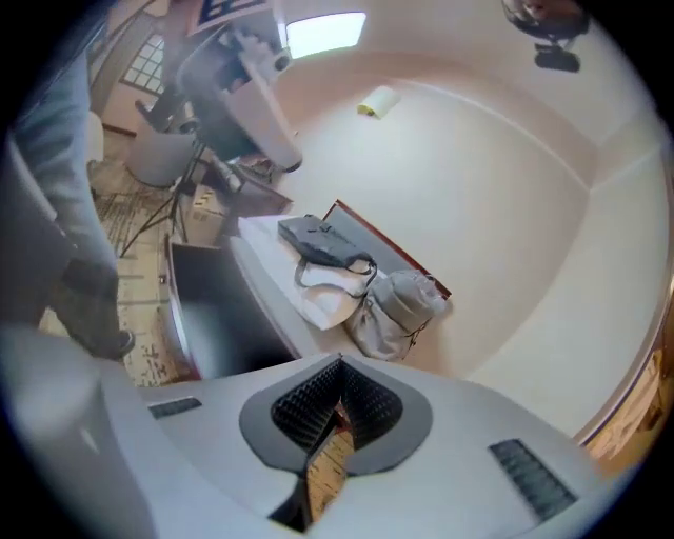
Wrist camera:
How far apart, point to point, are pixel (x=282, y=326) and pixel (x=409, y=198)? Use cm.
91.7 centimeters
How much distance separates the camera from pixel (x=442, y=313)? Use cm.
75.5 centimeters
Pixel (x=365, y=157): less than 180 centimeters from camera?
yep
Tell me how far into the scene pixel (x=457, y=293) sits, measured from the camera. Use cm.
72.0 centimeters
